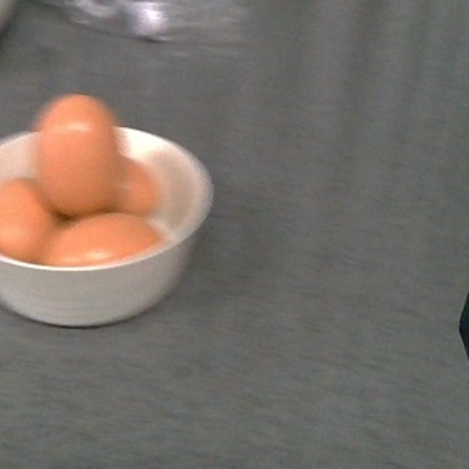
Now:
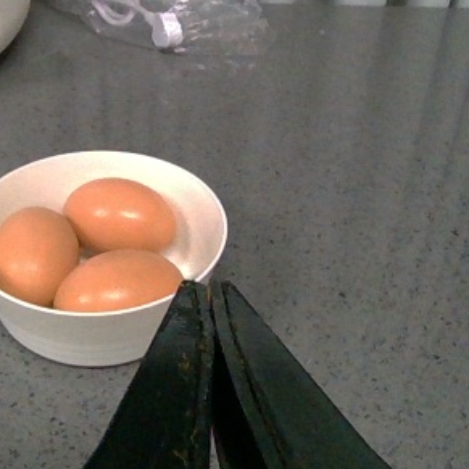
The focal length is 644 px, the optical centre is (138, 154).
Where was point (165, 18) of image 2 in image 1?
[147, 8]
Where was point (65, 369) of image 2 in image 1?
[52, 330]
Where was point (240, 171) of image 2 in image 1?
[222, 149]
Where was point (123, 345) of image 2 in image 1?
[108, 303]
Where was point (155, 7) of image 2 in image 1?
out of view
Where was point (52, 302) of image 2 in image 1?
[38, 259]
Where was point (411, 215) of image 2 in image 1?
[388, 185]
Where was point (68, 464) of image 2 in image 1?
[56, 415]
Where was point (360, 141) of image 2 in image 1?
[338, 119]
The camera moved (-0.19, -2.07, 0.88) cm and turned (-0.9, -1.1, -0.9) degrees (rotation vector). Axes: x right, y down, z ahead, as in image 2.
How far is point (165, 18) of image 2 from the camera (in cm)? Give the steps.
Same point in image 1: (147, 8)
Lens distortion: small
With the camera's turn undone = (147, 8) rotated by (0.9, 1.1, 0.9) degrees = (162, -2)
Disparity in y = -2 - 18 = -20 px
Pixels from centre = -2 - 154 = -156 px
Depth = (focal length * move down - pixels from centre * move ahead) / disparity = (644 * (-2.07) - (-156) * 0.88) / (-20) = (-1333.08 - (-137.28)) / (-20) = -1195.8 / (-20) = 59.8 cm
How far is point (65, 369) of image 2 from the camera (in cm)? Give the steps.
Same point in image 1: (52, 330)
Lens distortion: small
With the camera's turn undone = (52, 330) rotated by (0.9, 1.1, 0.9) degrees = (62, 318)
Disparity in y = 318 - 369 = -51 px
Pixels from centre = 318 - 154 = 164 px
Depth = (focal length * move down - pixels from centre * move ahead) / disparity = (644 * (-2.07) - 164 * 0.88) / (-51) = (-1333.08 - 144.32) / (-51) = -1477.4 / (-51) = 29.0 cm
